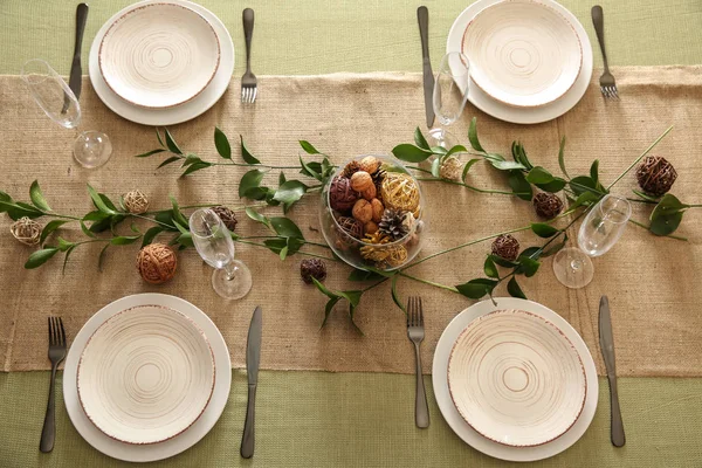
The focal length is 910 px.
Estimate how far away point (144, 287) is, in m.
1.39
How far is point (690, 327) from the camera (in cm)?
137.1
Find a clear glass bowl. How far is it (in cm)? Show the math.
Position in the image: (362, 242)
Edges: (330, 246), (424, 201)
Span in pixels = √((424 - 330)² + (246 - 201)²) = 104 px
Physical span ≈ 14.5 cm
Depth = focal length · physical span / span in pixels = 910 · 14.5 / 104 = 126.9 cm
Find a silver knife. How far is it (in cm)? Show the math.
Position in the image: (253, 382)
Edges: (247, 458), (256, 307)
Span in pixels = √((256 - 247)² + (458 - 307)²) = 151 px
Physical span ≈ 22.2 cm
Depth = focal length · physical span / span in pixels = 910 · 22.2 / 151 = 133.8 cm
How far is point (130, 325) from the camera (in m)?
1.34
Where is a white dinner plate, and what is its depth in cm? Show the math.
Position in the image: (180, 438)
Edges: (83, 436), (215, 327)
Span in pixels = √((215 - 83)² + (436 - 327)²) = 171 px
Physical span ≈ 24.7 cm
Depth = focal length · physical span / span in pixels = 910 · 24.7 / 171 = 131.4 cm
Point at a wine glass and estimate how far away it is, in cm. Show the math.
Position in the image: (64, 111)
Edges: (28, 61), (103, 163)
Span in pixels = √((103 - 28)² + (163 - 61)²) = 127 px
Physical span ≈ 19.2 cm
Depth = focal length · physical span / span in pixels = 910 · 19.2 / 127 = 137.6 cm
